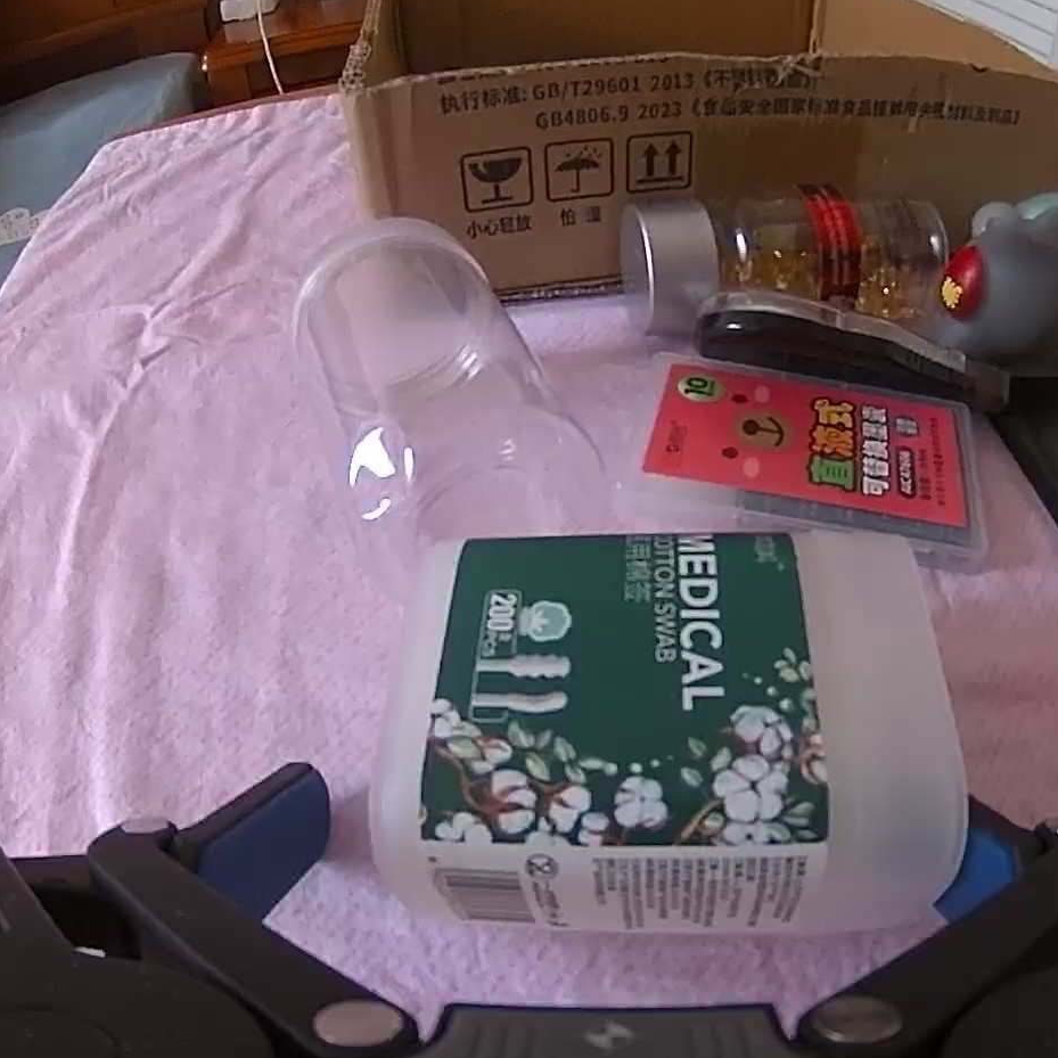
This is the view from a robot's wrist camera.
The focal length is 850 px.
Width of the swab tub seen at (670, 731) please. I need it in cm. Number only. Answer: 8.1
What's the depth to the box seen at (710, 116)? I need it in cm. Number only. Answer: 21.9
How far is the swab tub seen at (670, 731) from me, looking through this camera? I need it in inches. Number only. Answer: 4.5
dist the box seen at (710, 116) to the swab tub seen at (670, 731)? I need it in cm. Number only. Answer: 18.8
